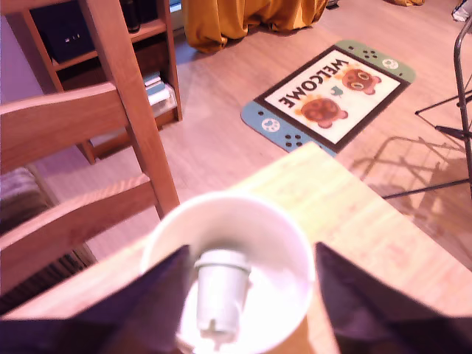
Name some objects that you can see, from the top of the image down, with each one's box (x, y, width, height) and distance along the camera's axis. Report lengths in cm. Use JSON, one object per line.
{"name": "wooden chair", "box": [0, 0, 178, 295], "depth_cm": 32.1}
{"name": "yellow curtain", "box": [182, 0, 146, 52], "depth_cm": 158.6}
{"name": "wooden bookshelf", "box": [7, 0, 175, 164], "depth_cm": 92.7}
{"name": "black bottle", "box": [120, 0, 20, 33], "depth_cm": 104.7}
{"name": "black box", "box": [30, 1, 64, 62], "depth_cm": 87.9}
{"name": "welcome door mat", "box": [242, 41, 173, 115], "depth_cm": 151.4}
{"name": "book", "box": [143, 72, 19, 15], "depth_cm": 118.4}
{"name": "book", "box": [146, 80, 20, 15], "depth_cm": 121.2}
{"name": "book", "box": [147, 84, 23, 21], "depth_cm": 121.0}
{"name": "striped cushion", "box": [0, 167, 96, 148], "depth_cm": 41.8}
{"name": "white bowl", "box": [142, 192, 173, 162], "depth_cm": 17.7}
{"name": "white plastic cup", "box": [195, 249, 56, 86], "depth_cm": 17.5}

